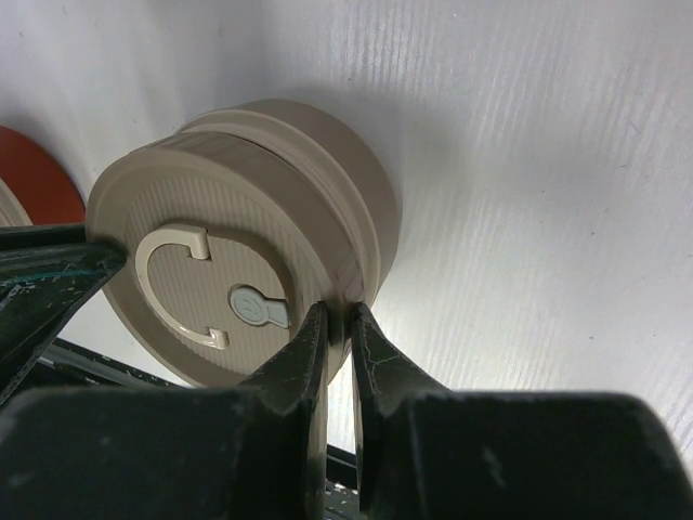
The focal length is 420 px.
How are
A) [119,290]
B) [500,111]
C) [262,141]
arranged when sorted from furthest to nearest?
[119,290]
[500,111]
[262,141]

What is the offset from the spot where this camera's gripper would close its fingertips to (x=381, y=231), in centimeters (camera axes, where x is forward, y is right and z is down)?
(2.6, 1.6, -2.9)

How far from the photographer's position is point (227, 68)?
19.9 centimetres

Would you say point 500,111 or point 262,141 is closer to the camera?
point 262,141

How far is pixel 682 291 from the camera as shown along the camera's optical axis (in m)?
0.168

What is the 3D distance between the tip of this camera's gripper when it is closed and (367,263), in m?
0.021

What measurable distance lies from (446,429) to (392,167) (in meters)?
0.169

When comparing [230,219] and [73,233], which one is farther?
[73,233]

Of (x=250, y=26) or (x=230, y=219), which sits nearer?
(x=230, y=219)

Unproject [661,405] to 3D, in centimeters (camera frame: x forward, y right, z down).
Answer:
(19.6, 14.7, 6.8)

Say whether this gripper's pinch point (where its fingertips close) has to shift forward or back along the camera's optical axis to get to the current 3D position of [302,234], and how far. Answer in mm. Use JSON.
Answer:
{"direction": "back", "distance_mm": 23}

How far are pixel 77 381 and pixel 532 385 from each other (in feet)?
1.426

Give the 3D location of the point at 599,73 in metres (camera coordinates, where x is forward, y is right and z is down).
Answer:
(0.144, 0.087, -0.065)

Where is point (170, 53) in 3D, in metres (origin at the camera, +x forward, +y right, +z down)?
(0.208, -0.087, -0.103)

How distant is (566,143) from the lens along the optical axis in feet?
0.520

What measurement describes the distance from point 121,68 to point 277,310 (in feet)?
0.560

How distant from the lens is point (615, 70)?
0.466 feet

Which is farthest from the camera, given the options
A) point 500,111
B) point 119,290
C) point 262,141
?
point 119,290

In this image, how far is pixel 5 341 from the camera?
0.155 metres

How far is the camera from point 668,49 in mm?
134

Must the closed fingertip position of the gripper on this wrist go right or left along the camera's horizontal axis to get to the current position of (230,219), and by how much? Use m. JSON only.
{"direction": "left", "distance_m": 0.038}

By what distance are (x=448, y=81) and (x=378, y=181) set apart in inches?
1.86

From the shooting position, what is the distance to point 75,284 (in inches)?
6.46

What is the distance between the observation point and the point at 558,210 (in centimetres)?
17.2

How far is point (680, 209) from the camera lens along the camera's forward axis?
0.154m

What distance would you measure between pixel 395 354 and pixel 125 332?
1.094 feet

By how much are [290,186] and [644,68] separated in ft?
0.405
